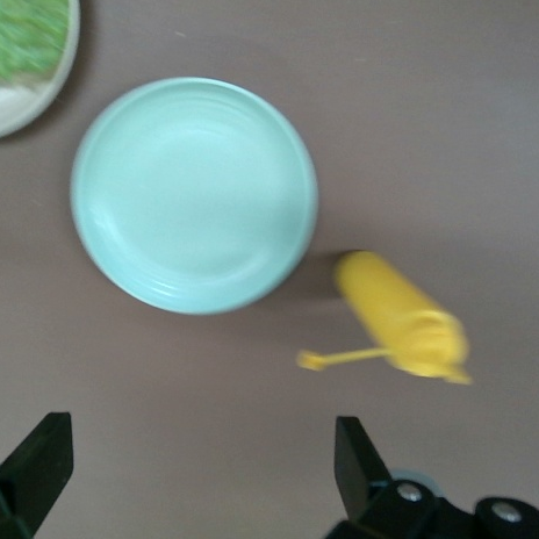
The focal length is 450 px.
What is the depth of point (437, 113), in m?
0.387
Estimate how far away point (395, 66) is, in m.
0.374
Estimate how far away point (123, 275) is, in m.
0.400
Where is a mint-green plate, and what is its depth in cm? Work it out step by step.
Position in the image: (194, 187)
Edges: (71, 195), (316, 195)
Size in pixels = 316 - 71 = 245 px
Actual size: about 20.3 cm
Distance = focal length * actual size / size in pixels = 450 * 20.3 / 245 = 37.3 cm
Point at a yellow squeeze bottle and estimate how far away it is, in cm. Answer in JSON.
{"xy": [422, 340], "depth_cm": 28.7}
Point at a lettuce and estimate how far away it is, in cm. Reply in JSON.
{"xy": [0, 30], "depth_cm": 31.8}
